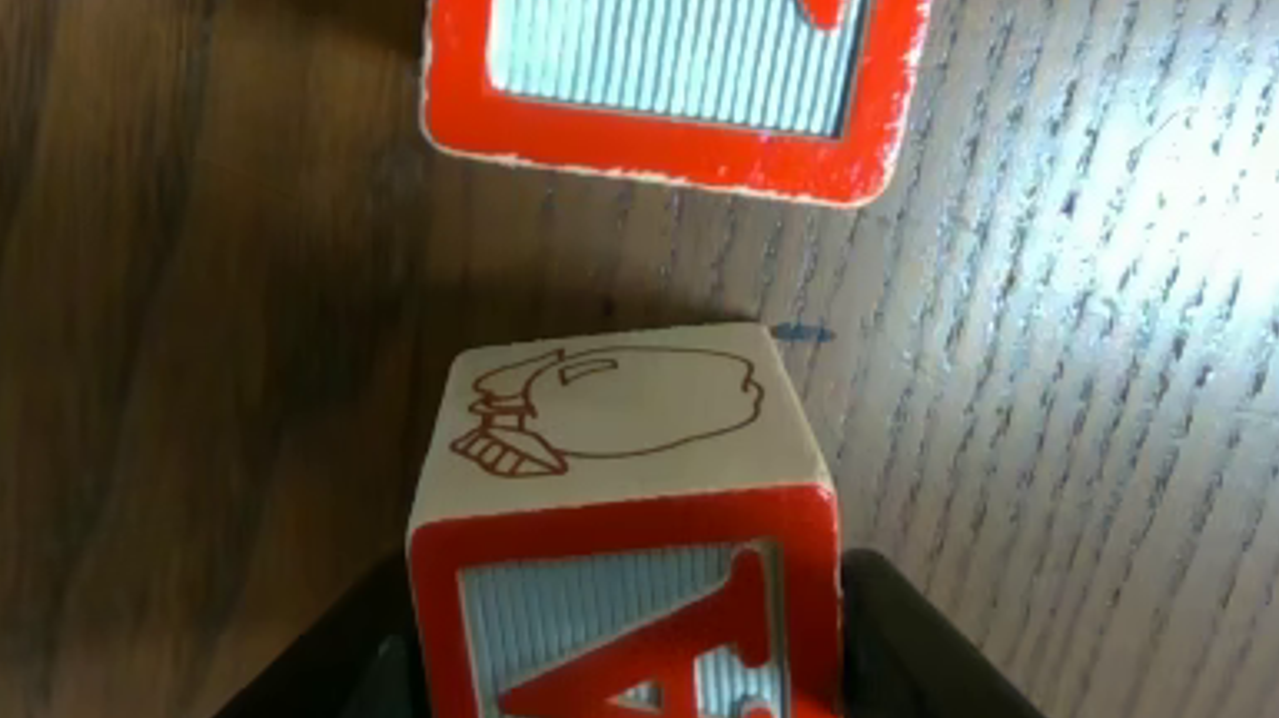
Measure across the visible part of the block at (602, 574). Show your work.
Physical span ≈ 3.0 cm
Edges: (413, 579), (835, 568)
Span in pixels = √((835 − 413)² + (579 − 568)²) = 422 px
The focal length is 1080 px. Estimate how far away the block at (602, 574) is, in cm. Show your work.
Distance from the camera = focal length × physical span / span in pixels = 1080 × 3.0 / 422 = 7.7 cm
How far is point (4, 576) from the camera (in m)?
0.107
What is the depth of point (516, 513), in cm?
7.6
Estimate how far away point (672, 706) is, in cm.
7.9
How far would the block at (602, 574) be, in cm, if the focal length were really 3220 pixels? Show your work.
Distance from the camera = focal length × physical span / span in pixels = 3220 × 3.0 / 422 = 22.9 cm
